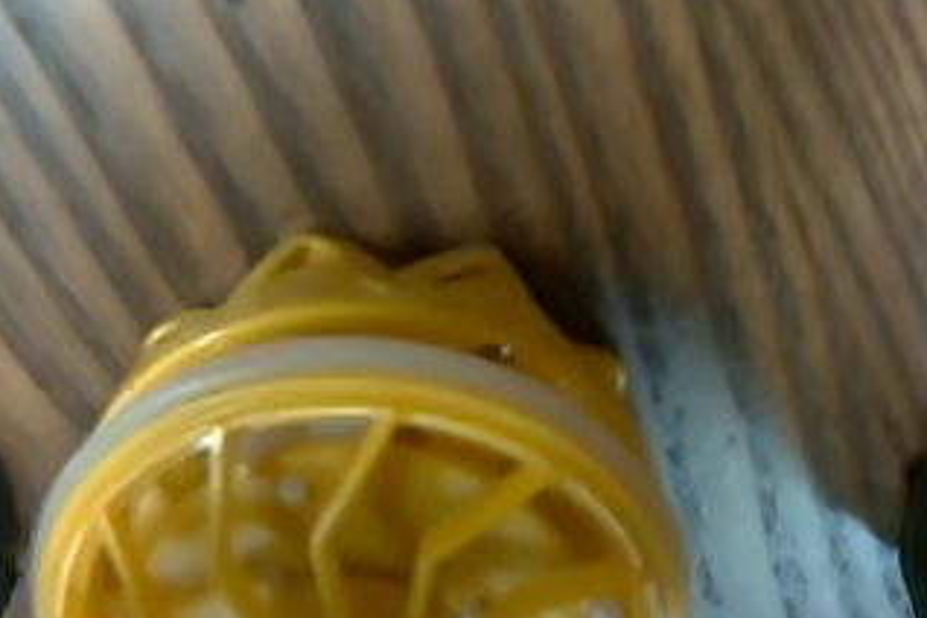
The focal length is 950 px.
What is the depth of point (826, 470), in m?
0.100
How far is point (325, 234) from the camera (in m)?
0.088
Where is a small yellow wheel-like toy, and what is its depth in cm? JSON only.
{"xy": [368, 502], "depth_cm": 7.4}
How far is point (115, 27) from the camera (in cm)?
8.2
